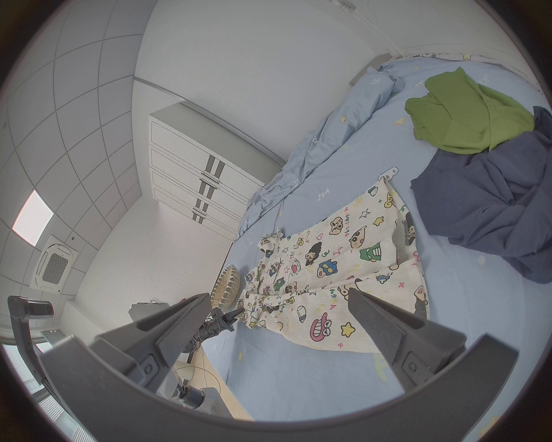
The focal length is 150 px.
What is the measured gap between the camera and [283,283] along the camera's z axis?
0.416 m

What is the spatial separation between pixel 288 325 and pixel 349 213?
0.290m

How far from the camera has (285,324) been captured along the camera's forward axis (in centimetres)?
29.2

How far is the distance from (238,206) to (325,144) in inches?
58.10

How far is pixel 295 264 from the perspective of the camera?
41.5cm

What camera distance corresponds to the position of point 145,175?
2.478m

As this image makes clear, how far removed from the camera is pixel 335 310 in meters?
0.220

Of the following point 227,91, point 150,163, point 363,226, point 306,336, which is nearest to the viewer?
point 306,336

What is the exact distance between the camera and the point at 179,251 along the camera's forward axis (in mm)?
2809

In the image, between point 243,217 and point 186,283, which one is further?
point 186,283

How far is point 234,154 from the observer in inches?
57.98

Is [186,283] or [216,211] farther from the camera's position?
[186,283]

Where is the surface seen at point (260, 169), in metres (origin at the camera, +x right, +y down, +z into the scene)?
(-0.173, -0.573, 1.595)

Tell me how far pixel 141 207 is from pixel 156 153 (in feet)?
7.695

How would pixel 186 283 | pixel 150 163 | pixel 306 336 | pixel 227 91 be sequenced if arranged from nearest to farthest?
pixel 306 336 → pixel 227 91 → pixel 150 163 → pixel 186 283

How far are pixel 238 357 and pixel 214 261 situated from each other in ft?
9.107

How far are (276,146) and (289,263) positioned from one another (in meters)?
1.619

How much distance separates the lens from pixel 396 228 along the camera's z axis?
0.212 metres

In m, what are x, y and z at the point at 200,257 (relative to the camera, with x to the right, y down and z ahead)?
(-1.558, 0.747, 2.851)

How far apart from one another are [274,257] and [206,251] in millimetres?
2785

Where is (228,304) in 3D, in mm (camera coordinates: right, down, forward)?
(-214, 379, 606)

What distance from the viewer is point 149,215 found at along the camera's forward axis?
2873 millimetres

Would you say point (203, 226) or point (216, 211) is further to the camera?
point (203, 226)
